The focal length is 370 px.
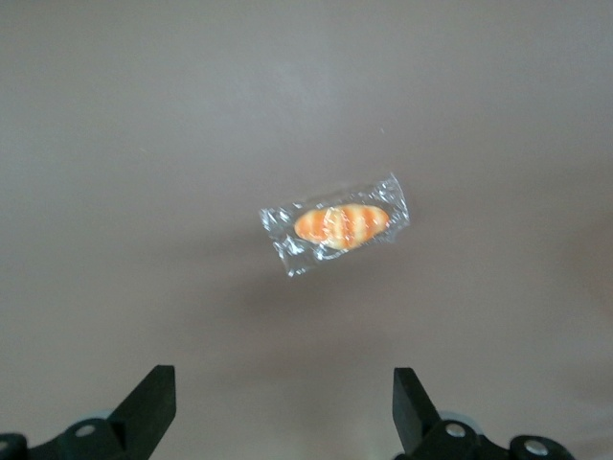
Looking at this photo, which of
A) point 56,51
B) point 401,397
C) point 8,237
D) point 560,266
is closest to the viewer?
point 401,397

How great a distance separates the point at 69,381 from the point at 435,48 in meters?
0.722

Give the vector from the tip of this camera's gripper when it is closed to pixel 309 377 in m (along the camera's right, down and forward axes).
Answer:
(0.013, 0.174, 0.429)

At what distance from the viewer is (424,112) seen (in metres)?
0.510

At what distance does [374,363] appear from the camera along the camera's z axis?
0.594 meters

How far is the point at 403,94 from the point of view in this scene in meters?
0.503

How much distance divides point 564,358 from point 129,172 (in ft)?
2.432

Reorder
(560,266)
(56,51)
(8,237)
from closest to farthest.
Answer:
(56,51), (8,237), (560,266)

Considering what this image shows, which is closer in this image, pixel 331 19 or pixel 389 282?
pixel 331 19

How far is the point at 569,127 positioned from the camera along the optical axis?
1.734 ft

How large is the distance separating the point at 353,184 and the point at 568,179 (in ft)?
1.057

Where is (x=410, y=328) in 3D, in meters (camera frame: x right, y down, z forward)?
(0.159, 0.147, 0.584)

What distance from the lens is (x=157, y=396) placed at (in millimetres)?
130

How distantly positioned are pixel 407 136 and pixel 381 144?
3.8 cm

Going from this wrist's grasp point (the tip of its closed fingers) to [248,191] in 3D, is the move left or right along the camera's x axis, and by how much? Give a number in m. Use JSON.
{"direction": "left", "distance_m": 0.072}

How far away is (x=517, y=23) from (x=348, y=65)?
232 mm

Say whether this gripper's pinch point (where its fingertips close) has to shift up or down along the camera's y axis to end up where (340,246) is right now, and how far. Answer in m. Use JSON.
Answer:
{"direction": "up", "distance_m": 0.036}

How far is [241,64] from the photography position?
1.576 ft

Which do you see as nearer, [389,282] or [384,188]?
[384,188]

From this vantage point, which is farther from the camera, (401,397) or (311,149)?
(311,149)

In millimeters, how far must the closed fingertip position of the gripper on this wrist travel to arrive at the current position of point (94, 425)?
77

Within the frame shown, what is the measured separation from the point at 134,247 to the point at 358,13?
1.437 ft

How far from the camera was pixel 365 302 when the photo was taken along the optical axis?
56.8cm

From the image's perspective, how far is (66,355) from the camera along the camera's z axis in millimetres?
558

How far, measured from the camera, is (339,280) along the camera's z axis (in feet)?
1.828

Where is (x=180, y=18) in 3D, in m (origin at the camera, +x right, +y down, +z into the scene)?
(-0.161, -0.272, 0.463)

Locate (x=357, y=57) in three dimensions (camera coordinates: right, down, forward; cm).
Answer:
(6.4, -23.3, 48.8)
